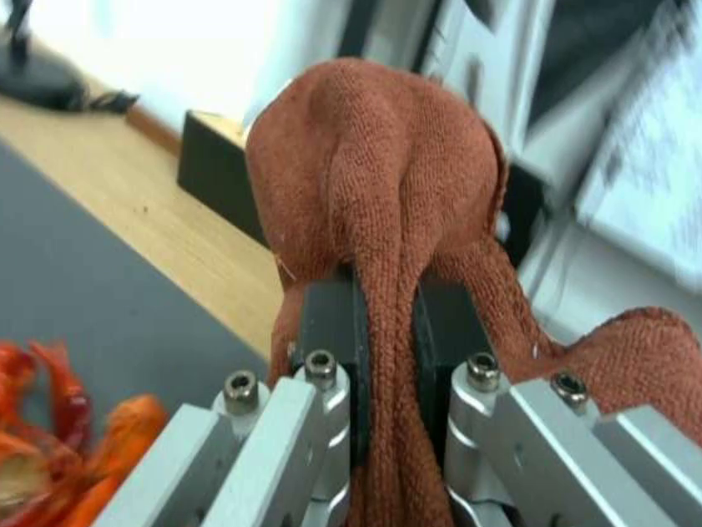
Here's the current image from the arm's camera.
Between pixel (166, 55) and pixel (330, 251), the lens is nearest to pixel (330, 251).
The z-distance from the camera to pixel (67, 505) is 18.4 centimeters.
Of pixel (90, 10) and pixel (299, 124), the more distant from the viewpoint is pixel (90, 10).
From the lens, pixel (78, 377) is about 27.9 centimeters away.
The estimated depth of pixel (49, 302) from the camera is 31.4 centimeters.
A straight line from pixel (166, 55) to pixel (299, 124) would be 63.4 centimeters long.
